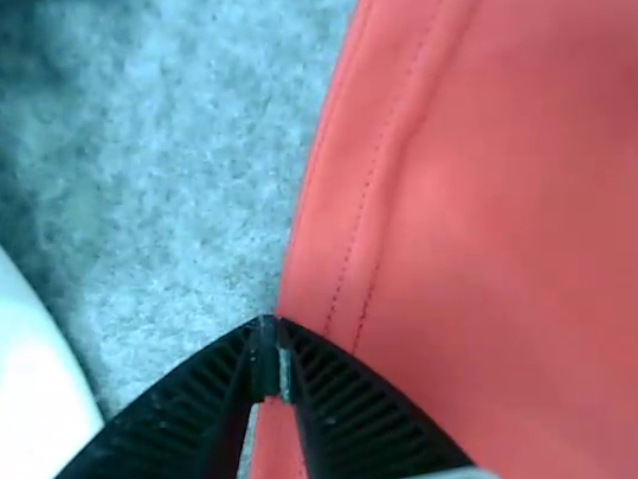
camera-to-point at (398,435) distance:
8.9 centimeters
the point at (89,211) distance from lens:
11.7 centimeters
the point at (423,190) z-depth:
11.5 centimeters
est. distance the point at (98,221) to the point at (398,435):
7.7 centimeters
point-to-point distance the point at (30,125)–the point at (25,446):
7.2 centimeters
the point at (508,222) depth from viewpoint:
11.7 centimeters
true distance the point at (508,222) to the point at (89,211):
9.1 centimeters
